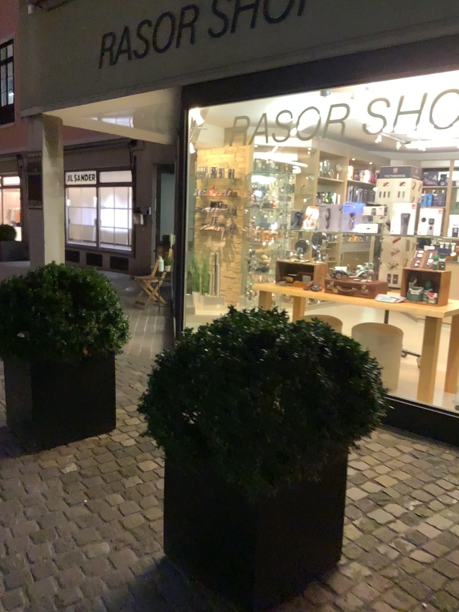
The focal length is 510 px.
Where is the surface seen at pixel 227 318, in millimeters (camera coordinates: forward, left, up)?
(1807, 5, -67)

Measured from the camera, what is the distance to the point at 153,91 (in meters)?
4.51

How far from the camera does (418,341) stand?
3832mm

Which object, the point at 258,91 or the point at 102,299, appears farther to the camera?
the point at 258,91

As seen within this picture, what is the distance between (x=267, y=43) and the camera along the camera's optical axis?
3631 mm

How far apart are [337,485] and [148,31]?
4146 millimetres

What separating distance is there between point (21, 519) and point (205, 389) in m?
1.26

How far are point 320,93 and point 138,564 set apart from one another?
3017 mm

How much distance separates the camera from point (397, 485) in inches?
100

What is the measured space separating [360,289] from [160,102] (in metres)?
2.46

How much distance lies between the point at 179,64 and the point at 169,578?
3.83 meters

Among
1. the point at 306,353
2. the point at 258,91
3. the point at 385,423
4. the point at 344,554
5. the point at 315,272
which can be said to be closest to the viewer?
the point at 306,353

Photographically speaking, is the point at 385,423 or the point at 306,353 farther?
the point at 385,423

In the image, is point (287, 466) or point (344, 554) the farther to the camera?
point (344, 554)

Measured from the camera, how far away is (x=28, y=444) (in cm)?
289

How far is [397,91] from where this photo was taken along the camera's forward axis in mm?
3182

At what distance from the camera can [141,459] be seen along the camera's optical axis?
273 cm

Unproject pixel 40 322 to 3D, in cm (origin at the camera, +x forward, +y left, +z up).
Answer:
(273, 101, -13)

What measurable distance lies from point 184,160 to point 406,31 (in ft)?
6.76

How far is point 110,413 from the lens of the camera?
316cm

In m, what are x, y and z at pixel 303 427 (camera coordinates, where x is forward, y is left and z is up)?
(1.48, -0.22, -0.37)

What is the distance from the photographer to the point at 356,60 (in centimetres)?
325

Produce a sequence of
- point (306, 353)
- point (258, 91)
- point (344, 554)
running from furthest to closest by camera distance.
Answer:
1. point (258, 91)
2. point (344, 554)
3. point (306, 353)
